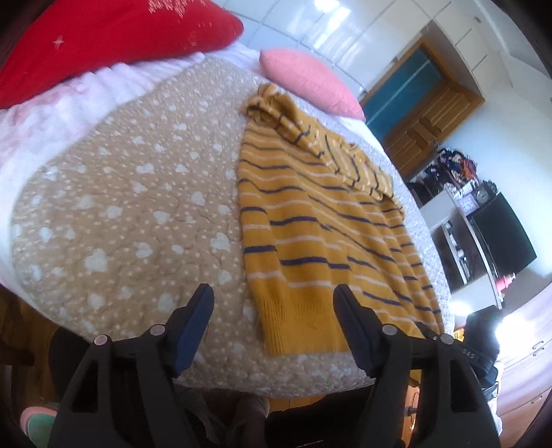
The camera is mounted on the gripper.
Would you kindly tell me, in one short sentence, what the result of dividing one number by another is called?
The result of a division is called the quotient.
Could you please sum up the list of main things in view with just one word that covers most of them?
Bedding
Tell me the distance from the viewpoint to the wooden door located at (428, 114). Tell me briefly.
Roughly 215.5 centimeters from the viewpoint.
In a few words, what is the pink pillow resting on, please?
On the bed
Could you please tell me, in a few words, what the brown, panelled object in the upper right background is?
A wooden door
I want the depth gap: how far behind pixel (179, 279) is the pink pillow located at (307, 81)? Tell me briefly.
My estimate is 41.5 centimeters.
